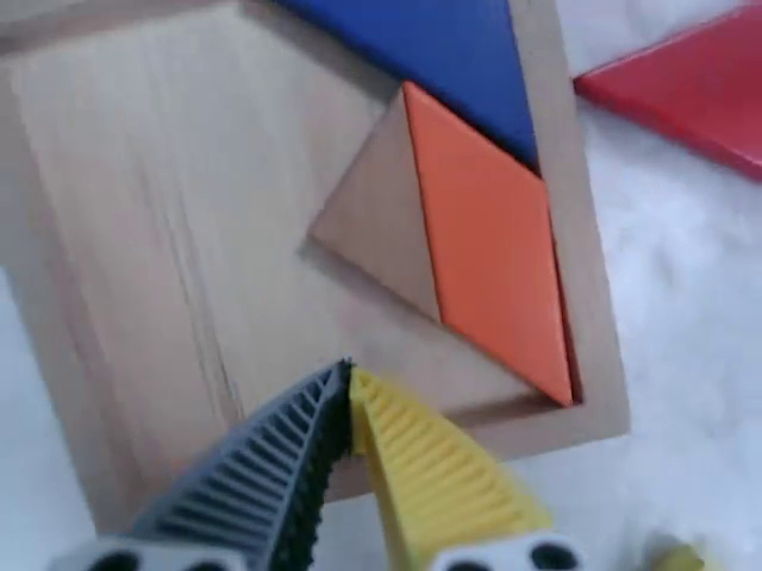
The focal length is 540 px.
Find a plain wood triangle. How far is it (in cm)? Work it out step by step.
Location: (369, 223)
Endpoints: (313, 223), (420, 206)
Span in pixels = sqrt((420 - 313)^2 + (223 - 206)^2) = 108 px
True span: about 2.4 cm
Depth = focal length * true span / span in pixels = 540 * 2.4 / 108 = 12.0 cm
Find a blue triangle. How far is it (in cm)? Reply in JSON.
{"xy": [454, 46], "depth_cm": 10.8}
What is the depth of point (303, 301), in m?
0.121
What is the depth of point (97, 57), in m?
0.113
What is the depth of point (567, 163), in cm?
11.2
